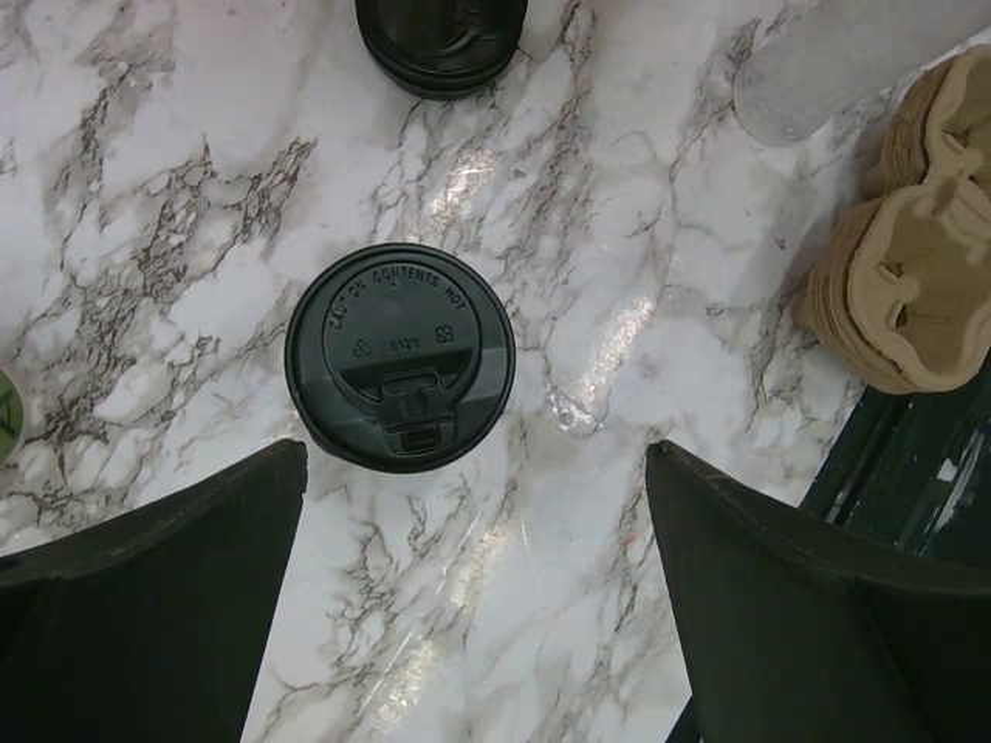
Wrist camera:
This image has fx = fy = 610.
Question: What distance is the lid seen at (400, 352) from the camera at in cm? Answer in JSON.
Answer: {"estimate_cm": 22.9}

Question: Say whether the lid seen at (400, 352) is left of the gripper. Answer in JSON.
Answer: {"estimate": true}

